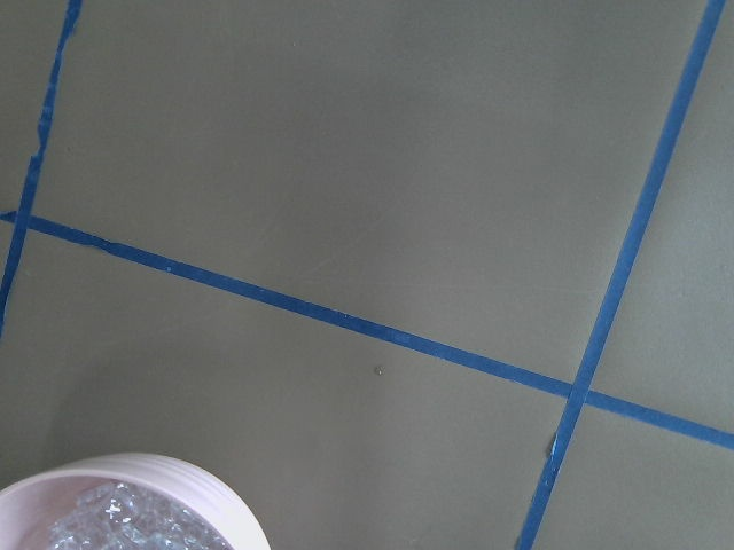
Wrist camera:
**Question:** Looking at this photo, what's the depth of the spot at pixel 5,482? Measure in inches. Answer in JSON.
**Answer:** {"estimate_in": 15.4}

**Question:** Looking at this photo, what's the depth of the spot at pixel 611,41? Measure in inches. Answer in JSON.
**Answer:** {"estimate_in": 13.1}

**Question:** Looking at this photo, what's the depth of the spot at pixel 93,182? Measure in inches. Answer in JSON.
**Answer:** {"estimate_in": 14.5}

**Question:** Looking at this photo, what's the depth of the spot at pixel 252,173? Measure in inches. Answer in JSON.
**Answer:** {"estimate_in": 14.1}

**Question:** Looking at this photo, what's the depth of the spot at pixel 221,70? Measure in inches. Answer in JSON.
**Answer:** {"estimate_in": 14.0}

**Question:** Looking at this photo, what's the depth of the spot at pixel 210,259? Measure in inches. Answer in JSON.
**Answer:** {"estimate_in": 14.4}

